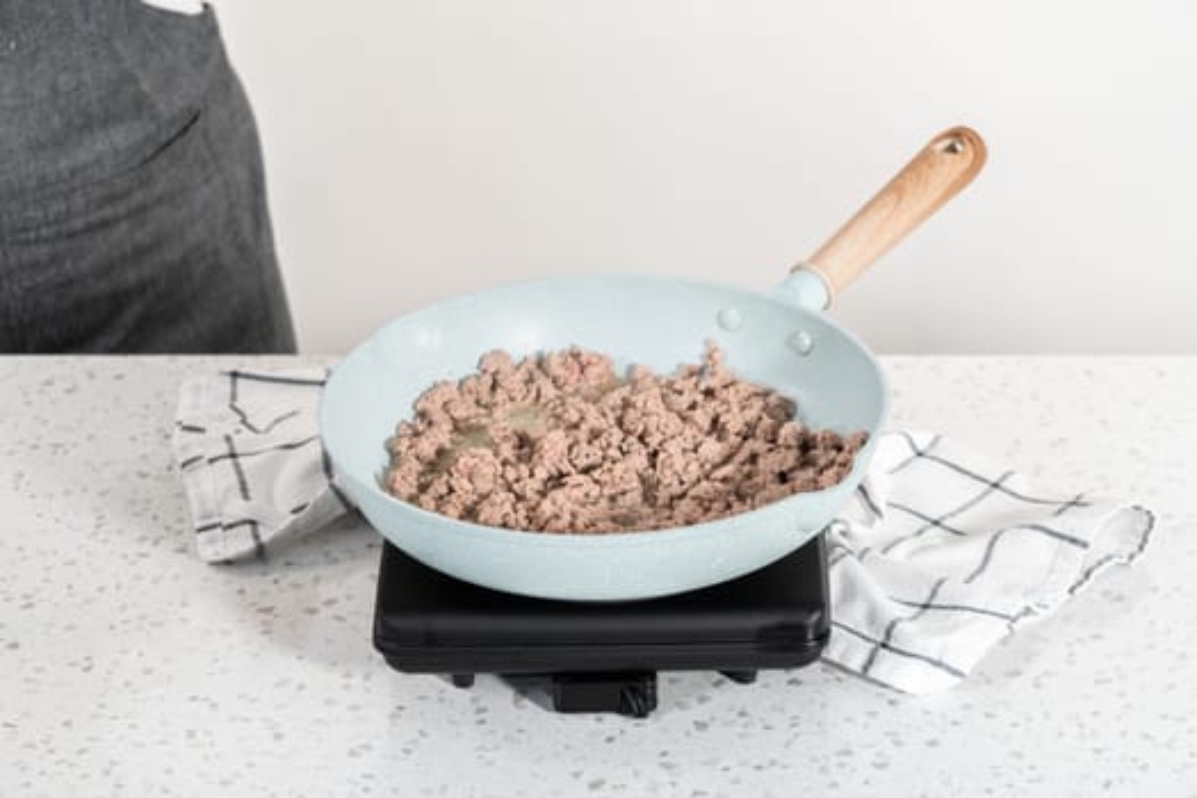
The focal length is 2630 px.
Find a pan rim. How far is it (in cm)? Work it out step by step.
Location: (634, 532)
Opposite edges: (324, 445), (885, 418)
Apparent size = sqrt((885 - 324)^2 + (445 - 418)^2) = 562 px
Physical size: about 25.8 cm
Depth = focal length * physical size / apparent size = 2630 * 25.8 / 562 = 120.7 cm
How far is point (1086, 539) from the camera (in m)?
1.39
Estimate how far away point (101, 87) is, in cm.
188.8
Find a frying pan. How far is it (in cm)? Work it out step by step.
Location: (657, 343)
Opposite edges: (356, 502), (981, 165)
Apparent size = sqrt((981 - 356)^2 + (502 - 165)^2) = 710 px
Physical size: about 37.6 cm
Depth = focal length * physical size / apparent size = 2630 * 37.6 / 710 = 139.3 cm
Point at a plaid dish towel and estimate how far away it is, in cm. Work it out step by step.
Location: (885, 548)
Opposite edges: (174, 445), (1138, 555)
Apparent size = sqrt((1138 - 174)^2 + (555 - 445)^2) = 970 px
Physical size: about 52.3 cm
Depth = focal length * physical size / apparent size = 2630 * 52.3 / 970 = 141.8 cm
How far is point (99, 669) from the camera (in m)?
1.35
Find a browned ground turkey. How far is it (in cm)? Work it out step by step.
Location: (607, 448)
Opposite edges: (388, 443), (862, 443)
Apparent size = 862 - 388 = 474 px
Physical size: about 24.2 cm
Depth = focal length * physical size / apparent size = 2630 * 24.2 / 474 = 134.3 cm
